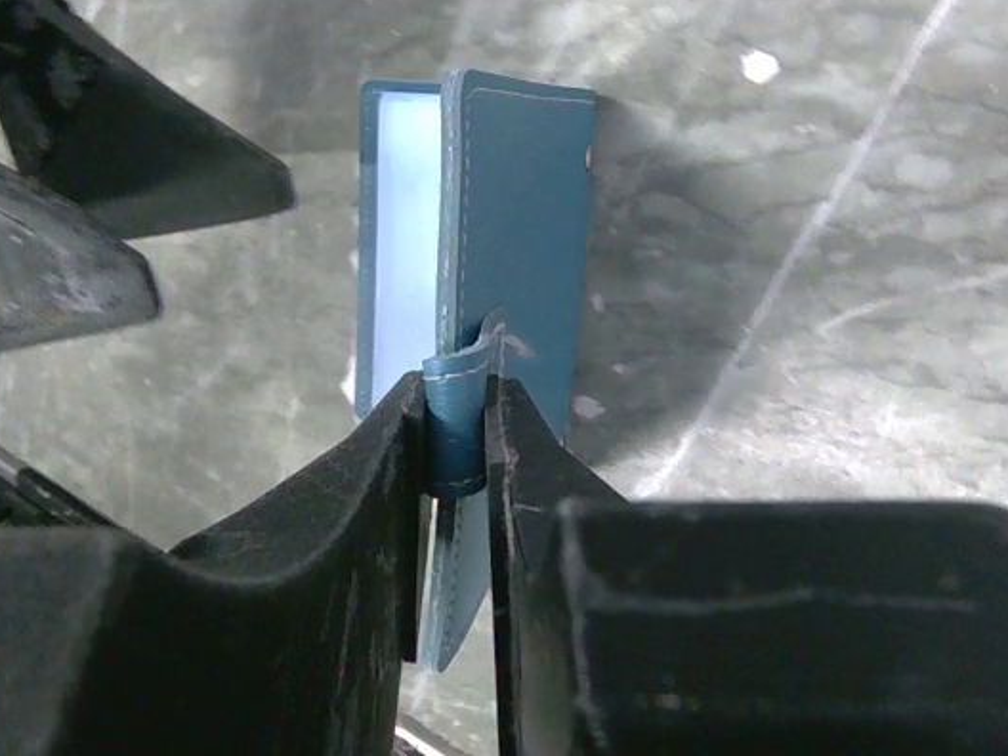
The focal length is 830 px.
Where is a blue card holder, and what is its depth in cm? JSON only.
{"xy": [476, 144], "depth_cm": 15.1}
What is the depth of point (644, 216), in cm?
20.0
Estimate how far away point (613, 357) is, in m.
0.212
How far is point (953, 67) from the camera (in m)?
0.157
